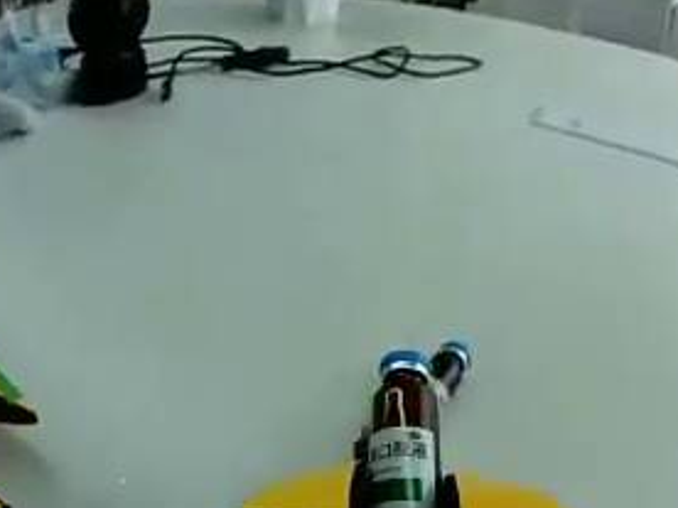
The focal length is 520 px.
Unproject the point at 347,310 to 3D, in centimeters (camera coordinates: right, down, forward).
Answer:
(0.4, 2.9, 26.1)

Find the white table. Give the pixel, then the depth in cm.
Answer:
(647, 330), 23.9 cm

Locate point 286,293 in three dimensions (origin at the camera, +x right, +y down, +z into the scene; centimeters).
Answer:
(-2.8, 2.1, 27.2)

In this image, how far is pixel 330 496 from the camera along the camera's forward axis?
9.3cm

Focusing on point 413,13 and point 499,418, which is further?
point 413,13

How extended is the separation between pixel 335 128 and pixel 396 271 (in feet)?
0.68

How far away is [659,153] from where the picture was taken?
0.43 m

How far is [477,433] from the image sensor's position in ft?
0.65

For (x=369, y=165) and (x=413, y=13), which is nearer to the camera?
(x=369, y=165)

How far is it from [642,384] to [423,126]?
0.32 metres

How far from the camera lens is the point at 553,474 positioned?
0.583ft

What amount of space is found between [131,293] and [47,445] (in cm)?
10.3

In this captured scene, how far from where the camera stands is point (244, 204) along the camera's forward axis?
13.59 inches

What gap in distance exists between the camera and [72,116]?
0.49 m

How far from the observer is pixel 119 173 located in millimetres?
384

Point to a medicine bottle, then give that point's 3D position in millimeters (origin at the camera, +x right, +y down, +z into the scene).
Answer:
(401, 465), at (12, 45, 103)

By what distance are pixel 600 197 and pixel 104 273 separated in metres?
0.35

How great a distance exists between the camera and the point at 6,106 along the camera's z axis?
444 millimetres

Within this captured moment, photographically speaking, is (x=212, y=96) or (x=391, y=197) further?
(x=212, y=96)
